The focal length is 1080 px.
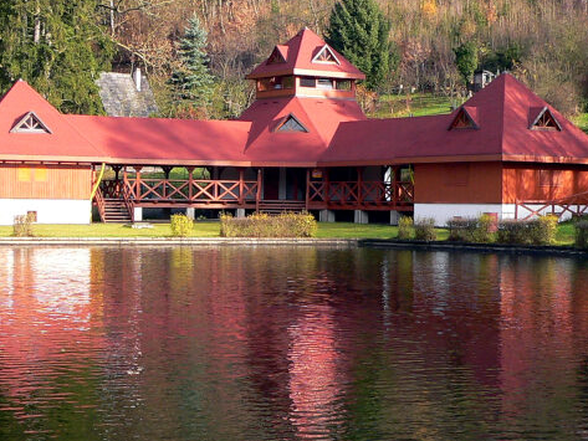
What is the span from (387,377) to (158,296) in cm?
873

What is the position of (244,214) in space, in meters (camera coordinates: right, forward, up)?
(-2.20, 47.75, 0.28)

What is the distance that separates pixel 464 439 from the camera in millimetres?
10183

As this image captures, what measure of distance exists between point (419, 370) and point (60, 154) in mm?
31959

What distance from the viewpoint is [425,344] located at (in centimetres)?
1553

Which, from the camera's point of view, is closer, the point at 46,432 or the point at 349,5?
the point at 46,432

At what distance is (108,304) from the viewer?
19395mm

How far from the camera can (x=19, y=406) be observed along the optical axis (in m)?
11.1

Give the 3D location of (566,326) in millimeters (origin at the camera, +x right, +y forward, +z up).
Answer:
(4371, 17607, -1690)

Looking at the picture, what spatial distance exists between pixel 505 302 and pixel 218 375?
9.37 meters

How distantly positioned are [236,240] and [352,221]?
531 inches

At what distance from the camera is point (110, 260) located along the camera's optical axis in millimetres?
30002

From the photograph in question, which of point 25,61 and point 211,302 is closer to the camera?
point 211,302

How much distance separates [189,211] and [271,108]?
319 inches

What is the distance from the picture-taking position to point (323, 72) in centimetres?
5133

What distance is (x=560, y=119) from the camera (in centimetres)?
4335

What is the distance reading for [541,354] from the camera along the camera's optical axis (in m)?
14.8

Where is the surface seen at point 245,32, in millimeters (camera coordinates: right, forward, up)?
(-3211, 71112, 12434)

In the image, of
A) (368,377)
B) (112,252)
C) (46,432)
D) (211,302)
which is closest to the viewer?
(46,432)

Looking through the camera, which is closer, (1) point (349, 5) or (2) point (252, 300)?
(2) point (252, 300)

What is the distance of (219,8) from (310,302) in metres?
55.6

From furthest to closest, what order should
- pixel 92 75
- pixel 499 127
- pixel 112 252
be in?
pixel 92 75
pixel 499 127
pixel 112 252

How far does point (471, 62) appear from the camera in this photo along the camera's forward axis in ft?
209
